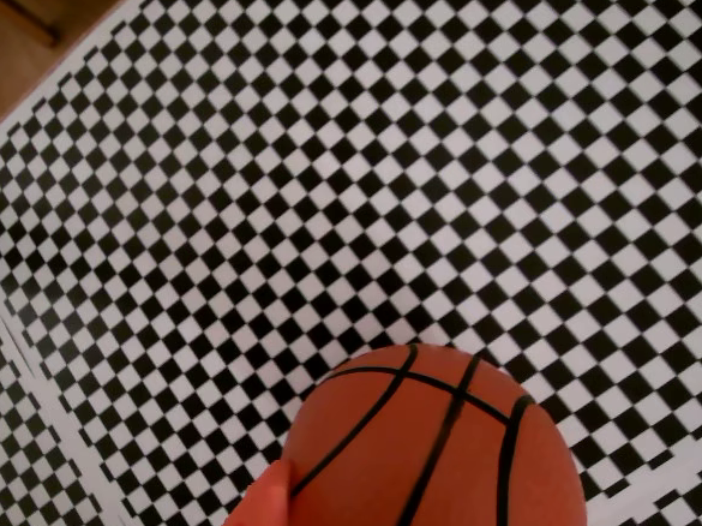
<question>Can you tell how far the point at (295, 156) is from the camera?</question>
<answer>147 millimetres</answer>
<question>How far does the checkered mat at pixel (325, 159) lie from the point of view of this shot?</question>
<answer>146 millimetres</answer>
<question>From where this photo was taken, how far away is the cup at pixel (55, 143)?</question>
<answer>not in the image</answer>
